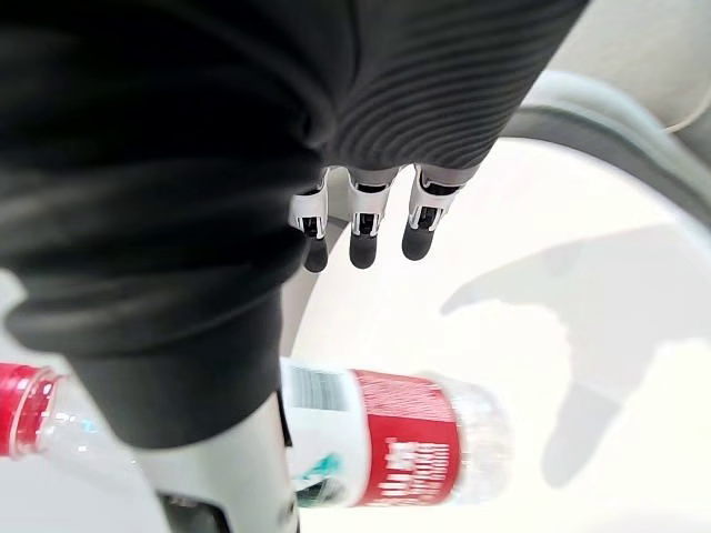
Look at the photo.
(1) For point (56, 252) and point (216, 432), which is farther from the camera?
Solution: point (216, 432)
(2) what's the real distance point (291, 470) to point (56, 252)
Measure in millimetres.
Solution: 130mm
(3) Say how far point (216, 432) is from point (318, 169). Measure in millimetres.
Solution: 55mm
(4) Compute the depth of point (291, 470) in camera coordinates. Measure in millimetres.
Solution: 143mm
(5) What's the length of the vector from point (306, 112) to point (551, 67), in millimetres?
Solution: 389mm
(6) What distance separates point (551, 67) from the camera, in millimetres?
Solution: 325mm
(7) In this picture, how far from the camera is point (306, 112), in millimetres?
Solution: 52mm
